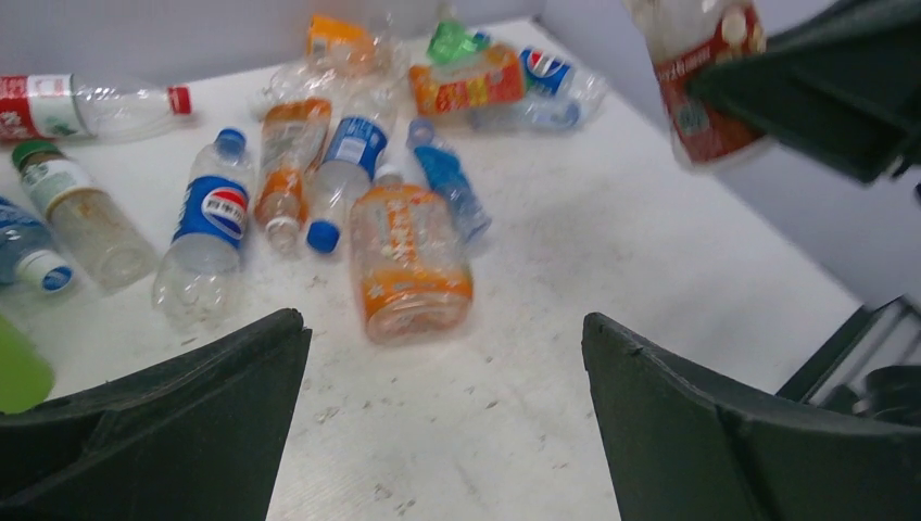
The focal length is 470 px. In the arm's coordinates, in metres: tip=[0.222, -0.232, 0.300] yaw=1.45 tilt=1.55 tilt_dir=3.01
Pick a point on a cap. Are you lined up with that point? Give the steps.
Cap: pixel (42, 270)
Where the gripper would land if lowered vertically: (369, 505)
Gap right in the picture ~ -0.288 m
Gap up in the picture ~ 0.150 m
Picture right, in the arm's axes = (cos(yaw), sin(yaw)) = (cos(1.45), sin(1.45)) = (0.121, 0.993)
Picture up, in the arm's axes = (-sin(yaw), cos(yaw)) = (-0.993, 0.121)
Move = gap right * picture right + gap up * picture up = -0.288 * (0.121, 0.993) + 0.150 * (-0.993, 0.121) = (-0.184, -0.268) m
New position = tip + move = (0.222, -0.232) + (-0.184, -0.268) = (0.038, -0.500) m
Length of the move = sqrt((-0.184)**2 + (-0.268)**2) = 0.325 m
Lined up (within 0.02 m)? 0.325 >= 0.02, so no
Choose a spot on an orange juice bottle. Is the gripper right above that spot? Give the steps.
Orange juice bottle: pixel (411, 270)
Where the gripper would land if lowered vertically: (369, 505)
Gap right in the picture ~ 0.009 m
Gap up in the picture ~ 0.176 m
Picture right, in the arm's axes = (cos(yaw), sin(yaw)) = (cos(1.45), sin(1.45)) = (0.121, 0.993)
Picture up, in the arm's axes = (-sin(yaw), cos(yaw)) = (-0.993, 0.121)
Move = gap right * picture right + gap up * picture up = 0.009 * (0.121, 0.993) + 0.176 * (-0.993, 0.121) = (-0.174, 0.030) m
New position = tip + move = (0.222, -0.232) + (-0.174, 0.030) = (0.048, -0.202) m
Length of the move = sqrt((-0.174)**2 + 0.030**2) = 0.177 m
Lined up (within 0.02 m)? 0.177 >= 0.02, so no
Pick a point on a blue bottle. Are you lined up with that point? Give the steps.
Blue bottle: pixel (439, 162)
Where the gripper would land if lowered vertically: (369, 505)
Gap right in the picture ~ 0.029 m
Gap up in the picture ~ 0.332 m
Picture right, in the arm's axes = (cos(yaw), sin(yaw)) = (cos(1.45), sin(1.45)) = (0.121, 0.993)
Picture up, in the arm's axes = (-sin(yaw), cos(yaw)) = (-0.993, 0.121)
Move = gap right * picture right + gap up * picture up = 0.029 * (0.121, 0.993) + 0.332 * (-0.993, 0.121) = (-0.326, 0.069) m
New position = tip + move = (0.222, -0.232) + (-0.326, 0.069) = (-0.104, -0.163) m
Length of the move = sqrt((-0.326)**2 + 0.069**2) = 0.333 m
Lined up (within 0.02 m)? 0.333 >= 0.02, so no
